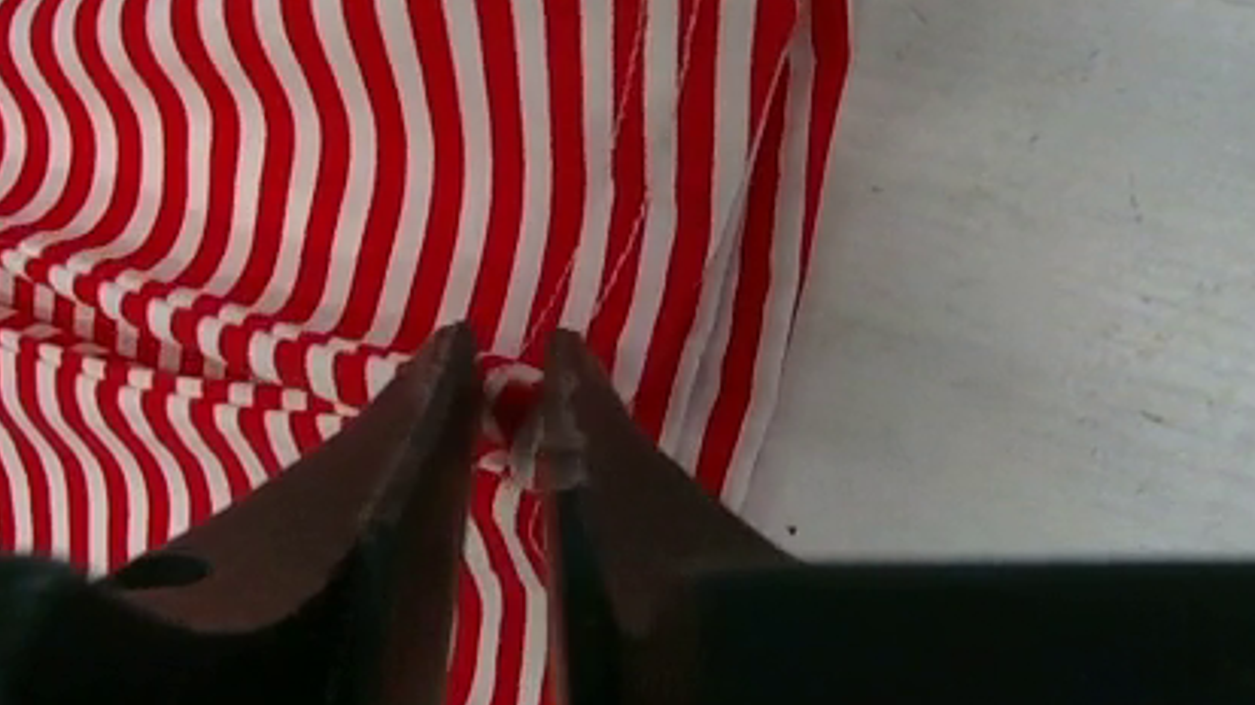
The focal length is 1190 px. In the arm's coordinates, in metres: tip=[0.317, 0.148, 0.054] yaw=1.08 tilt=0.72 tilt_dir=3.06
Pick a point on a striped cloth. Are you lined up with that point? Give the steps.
Striped cloth: pixel (59, 126)
Where the gripper would land, going straight down: (592, 286)
Offset right in the picture ≈ -0.099 m
Offset up in the picture ≈ 0.018 m
Picture right, in the arm's axes = (cos(yaw), sin(yaw)) = (cos(1.08), sin(1.08)) = (0.471, 0.882)
Picture up, in the arm's axes = (-sin(yaw), cos(yaw)) = (-0.882, 0.471)
Move = offset right × picture right + offset up × picture up = -0.099 × (0.471, 0.882) + 0.018 × (-0.882, 0.471) = (-0.063, -0.079) m
Target = tip + move = (0.317, 0.148) + (-0.063, -0.079) = (0.254, 0.069) m
Distance to move = √((-0.063)² + (-0.079)²) = 0.101 m
Lined up (within 0.02 m)? 0.101 ≥ 0.02, so no
